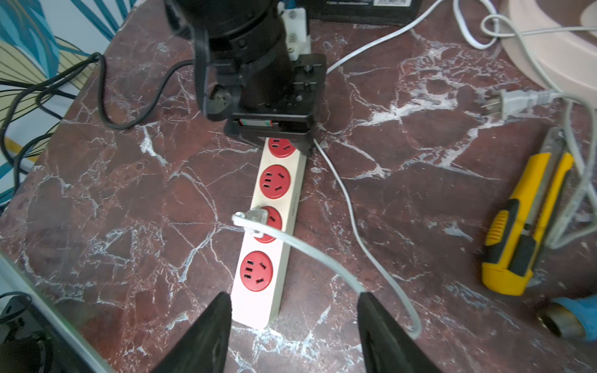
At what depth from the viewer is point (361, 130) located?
259mm

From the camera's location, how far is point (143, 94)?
36.6 centimetres

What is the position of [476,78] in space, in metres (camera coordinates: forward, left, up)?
(0.243, -0.212, 0.115)

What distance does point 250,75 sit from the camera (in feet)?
0.48

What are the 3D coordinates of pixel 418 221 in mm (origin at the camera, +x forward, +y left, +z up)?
(221, -132, -37)

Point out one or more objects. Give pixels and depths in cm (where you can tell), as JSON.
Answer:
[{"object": "pale plug", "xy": [256, 219]}, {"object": "yellow utility knife", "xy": [523, 226], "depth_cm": 18.6}]

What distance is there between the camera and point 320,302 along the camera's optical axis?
0.22 m

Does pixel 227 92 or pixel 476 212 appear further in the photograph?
pixel 476 212

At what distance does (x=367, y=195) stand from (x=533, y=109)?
19.1 centimetres

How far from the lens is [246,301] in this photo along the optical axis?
212mm

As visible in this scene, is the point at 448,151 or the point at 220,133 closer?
the point at 448,151

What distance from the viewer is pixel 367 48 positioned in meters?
0.28

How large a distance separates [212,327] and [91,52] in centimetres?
64.0

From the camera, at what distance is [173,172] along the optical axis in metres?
0.31

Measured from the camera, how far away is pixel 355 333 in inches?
8.27

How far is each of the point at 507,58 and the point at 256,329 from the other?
0.40m

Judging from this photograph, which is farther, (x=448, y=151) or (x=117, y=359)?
(x=117, y=359)

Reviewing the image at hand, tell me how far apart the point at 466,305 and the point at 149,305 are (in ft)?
1.17
